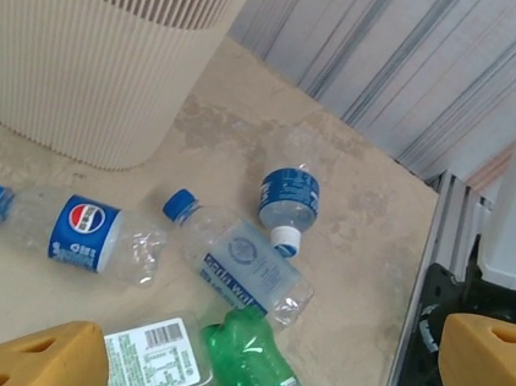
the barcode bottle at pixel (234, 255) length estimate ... 16.1 centimeters.
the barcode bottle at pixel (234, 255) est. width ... 6.7 centimeters.
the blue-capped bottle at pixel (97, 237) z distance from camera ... 37.9 centimeters.
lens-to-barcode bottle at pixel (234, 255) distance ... 43.1 centimeters.
